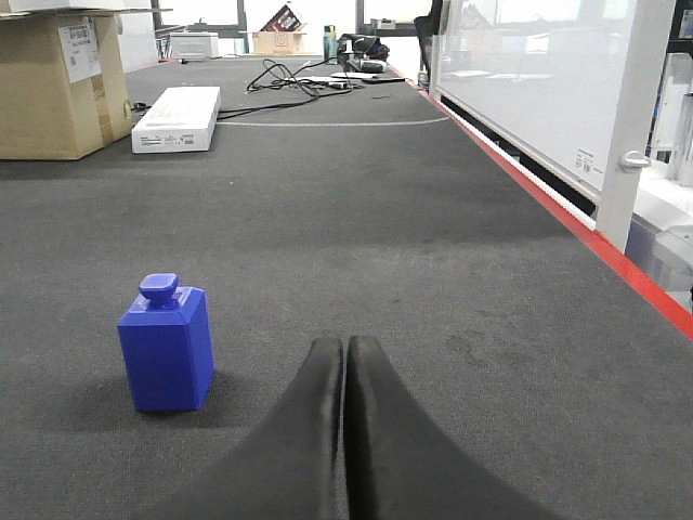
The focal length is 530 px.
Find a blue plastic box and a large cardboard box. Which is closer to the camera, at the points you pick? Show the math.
Blue plastic box: at (165, 333), depth ≈ 34.3 cm
Large cardboard box: at (63, 91), depth ≈ 92.5 cm
Depths: 34.3 < 92.5
Answer: blue plastic box
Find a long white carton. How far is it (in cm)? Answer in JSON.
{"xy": [179, 124], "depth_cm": 105.6}
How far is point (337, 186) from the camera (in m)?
0.834
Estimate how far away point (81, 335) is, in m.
0.451
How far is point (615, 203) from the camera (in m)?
0.640
